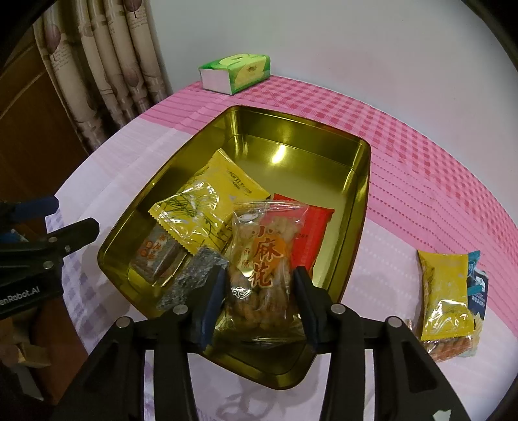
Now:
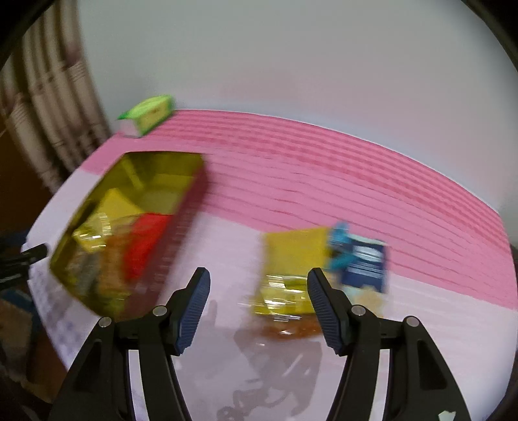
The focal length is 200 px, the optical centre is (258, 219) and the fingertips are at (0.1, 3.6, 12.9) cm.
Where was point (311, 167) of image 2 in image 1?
[436, 185]
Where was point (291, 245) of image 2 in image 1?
[447, 271]
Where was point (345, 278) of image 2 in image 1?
[471, 306]
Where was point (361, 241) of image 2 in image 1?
[477, 272]
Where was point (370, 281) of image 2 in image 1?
[480, 309]
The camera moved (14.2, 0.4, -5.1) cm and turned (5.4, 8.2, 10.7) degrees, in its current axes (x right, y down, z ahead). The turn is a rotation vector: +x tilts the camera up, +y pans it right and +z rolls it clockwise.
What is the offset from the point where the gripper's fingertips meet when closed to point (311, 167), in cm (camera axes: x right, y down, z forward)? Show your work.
In image 1: (436, 185)
Lens distortion: too large to triangulate
Estimated depth ≈ 30.5 cm
Right of the camera ≈ 8.5 cm
Down from the camera ≈ -8.3 cm
From the fingertips = (right, down, depth) - fingertips = (8.5, -8.3, 30.5) - (0.1, 3.6, 12.9) = (8.4, -11.9, 17.6) cm
Is that point where the fingertips would close? no
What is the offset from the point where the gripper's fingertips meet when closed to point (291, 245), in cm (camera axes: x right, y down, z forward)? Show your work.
In image 1: (447, 271)
Lens distortion: too large to triangulate
Estimated depth ≈ 19.6 cm
Right of the camera = (x - centre x) · depth / focal length = (291 - 258) · 19.6 / 200 = 3.2 cm
Down from the camera = (y - centre y) · depth / focal length = (245 - 219) · 19.6 / 200 = 2.5 cm
From the fingertips = (right, down, depth) - fingertips = (3.2, 2.5, 19.6) - (0.1, 3.6, 12.9) = (3.1, -1.1, 6.7) cm
Is that point where the fingertips would close? no
